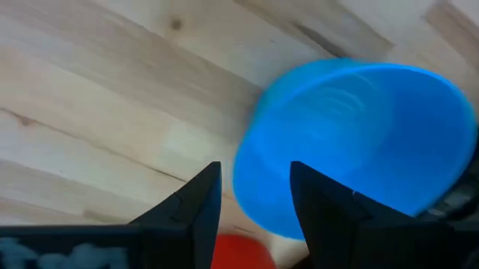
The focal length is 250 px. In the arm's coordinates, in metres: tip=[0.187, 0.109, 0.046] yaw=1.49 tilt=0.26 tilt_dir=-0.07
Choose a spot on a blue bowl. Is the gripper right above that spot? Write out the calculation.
Blue bowl: at (373, 120)
Spot straight below the gripper: (254, 111)
Gap right in the picture ≈ 0.076 m
Gap up in the picture ≈ -0.005 m
Picture right, in the arm's axes = (cos(yaw), sin(yaw)) = (cos(1.49), sin(1.49)) = (0.081, 0.997)
Picture up, in the arm's axes = (-sin(yaw), cos(yaw)) = (-0.997, 0.081)
Move = gap right × picture right + gap up × picture up = 0.076 × (0.081, 0.997) + (-0.005) × (-0.997, 0.081) = (0.011, 0.075) m
New position = tip + move = (0.187, 0.109) + (0.011, 0.075) = (0.198, 0.184) m
Length of the move = √(0.011² + 0.075²) = 0.076 m
Lined up (within 0.02 m)? 0.076 ≥ 0.02, so no
